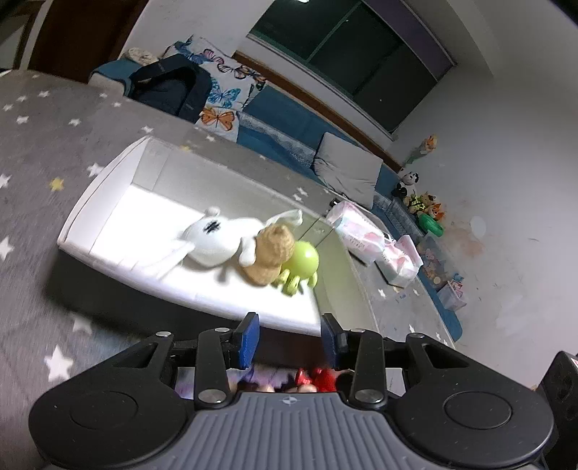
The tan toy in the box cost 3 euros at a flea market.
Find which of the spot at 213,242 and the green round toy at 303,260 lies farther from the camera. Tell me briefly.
The more distant is the green round toy.
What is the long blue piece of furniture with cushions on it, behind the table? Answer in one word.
Sofa
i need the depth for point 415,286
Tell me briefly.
I'd estimate 0.663 meters.
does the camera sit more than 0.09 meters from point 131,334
Yes
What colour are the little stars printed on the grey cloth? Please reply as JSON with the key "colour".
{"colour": "white"}
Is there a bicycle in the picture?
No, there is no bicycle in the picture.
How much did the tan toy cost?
3 euros
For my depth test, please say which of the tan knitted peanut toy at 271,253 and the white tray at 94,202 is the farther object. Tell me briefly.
The tan knitted peanut toy lies farther out.
